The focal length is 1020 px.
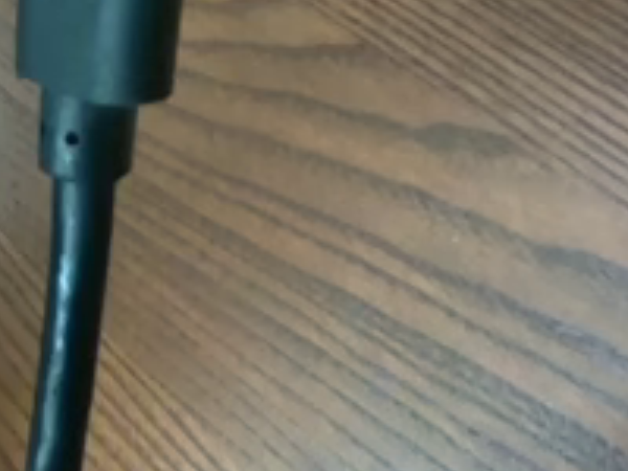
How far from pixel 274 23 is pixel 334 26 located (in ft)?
0.06

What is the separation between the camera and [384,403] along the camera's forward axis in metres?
0.28

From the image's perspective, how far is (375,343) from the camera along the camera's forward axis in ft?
0.93

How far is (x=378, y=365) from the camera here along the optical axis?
0.28m

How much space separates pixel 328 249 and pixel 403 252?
0.84 inches

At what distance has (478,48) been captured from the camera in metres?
0.28

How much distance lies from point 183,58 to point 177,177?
37 millimetres

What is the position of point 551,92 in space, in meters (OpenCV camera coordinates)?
(0.054, -0.034, 0.268)

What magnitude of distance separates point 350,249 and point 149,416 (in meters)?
0.09

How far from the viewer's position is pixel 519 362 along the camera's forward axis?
0.27 metres

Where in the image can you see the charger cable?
(64,334)

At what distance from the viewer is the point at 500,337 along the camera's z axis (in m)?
0.27

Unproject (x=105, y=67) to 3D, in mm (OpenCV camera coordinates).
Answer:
(-16, -13, 80)

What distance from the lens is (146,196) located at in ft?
1.05

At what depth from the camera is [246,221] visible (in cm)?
30.4
